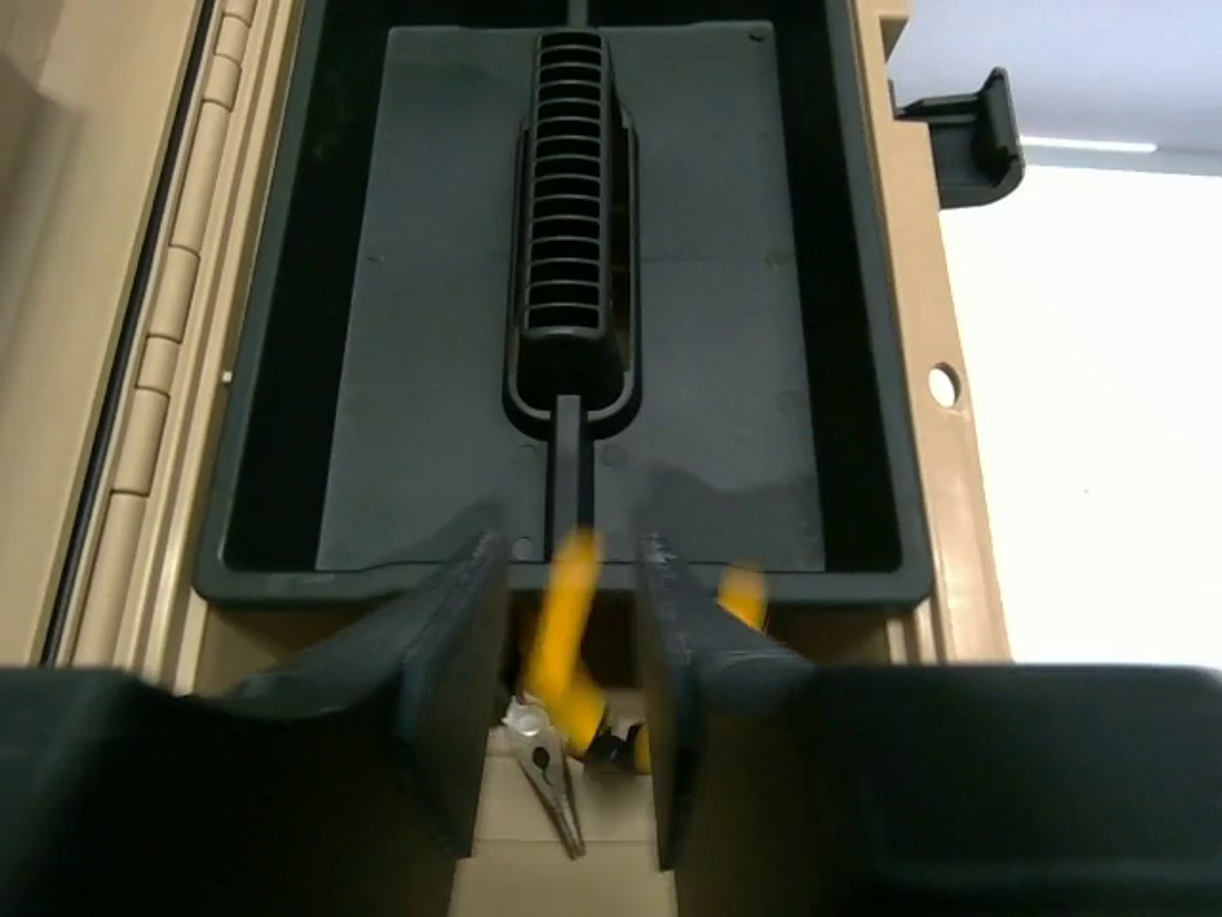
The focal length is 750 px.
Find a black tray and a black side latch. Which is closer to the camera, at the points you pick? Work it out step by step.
Black tray: at (766, 440), depth ≈ 26.0 cm
Black side latch: at (974, 132), depth ≈ 30.1 cm
Comparison: 26.0 < 30.1
Closer: black tray
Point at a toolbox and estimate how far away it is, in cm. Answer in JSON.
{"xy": [201, 268], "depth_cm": 23.3}
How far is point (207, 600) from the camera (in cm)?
20.4
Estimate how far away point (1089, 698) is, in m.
0.033
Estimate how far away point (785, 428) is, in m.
0.261
